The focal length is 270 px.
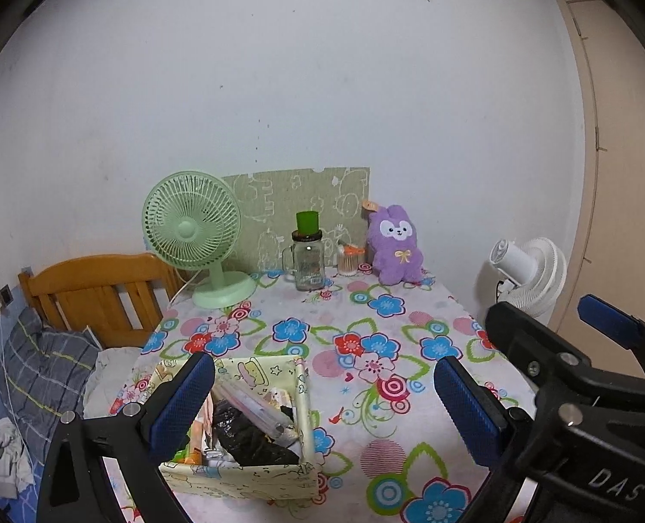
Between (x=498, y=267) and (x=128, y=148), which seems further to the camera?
(x=498, y=267)

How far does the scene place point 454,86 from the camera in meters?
0.602

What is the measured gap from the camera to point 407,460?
24.4 cm

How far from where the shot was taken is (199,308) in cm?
59.2

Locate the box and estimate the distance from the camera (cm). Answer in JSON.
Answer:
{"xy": [243, 476], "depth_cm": 16.5}

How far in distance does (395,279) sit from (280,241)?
33.4 centimetres

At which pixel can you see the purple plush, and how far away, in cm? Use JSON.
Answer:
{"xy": [395, 247], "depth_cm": 65.1}

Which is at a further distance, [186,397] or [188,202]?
[188,202]

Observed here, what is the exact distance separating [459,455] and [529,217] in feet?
3.128

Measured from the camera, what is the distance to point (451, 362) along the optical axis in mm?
91

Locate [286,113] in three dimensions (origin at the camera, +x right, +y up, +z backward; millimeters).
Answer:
(-93, 389, -610)

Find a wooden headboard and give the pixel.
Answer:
(92, 296)

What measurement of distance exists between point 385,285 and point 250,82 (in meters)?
0.646

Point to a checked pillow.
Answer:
(41, 378)

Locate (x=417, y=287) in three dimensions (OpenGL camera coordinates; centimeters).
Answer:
(24.1, -6.3, -64.1)

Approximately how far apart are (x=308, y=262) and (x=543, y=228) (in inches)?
39.22

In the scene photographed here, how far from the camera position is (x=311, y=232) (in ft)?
1.990

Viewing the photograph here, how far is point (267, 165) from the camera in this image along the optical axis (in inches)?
25.97

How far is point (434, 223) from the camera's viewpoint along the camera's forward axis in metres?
0.773

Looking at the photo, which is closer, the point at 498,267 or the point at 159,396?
the point at 159,396

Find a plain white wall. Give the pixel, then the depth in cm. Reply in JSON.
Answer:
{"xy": [320, 86], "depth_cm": 58.7}

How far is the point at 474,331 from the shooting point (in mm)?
461
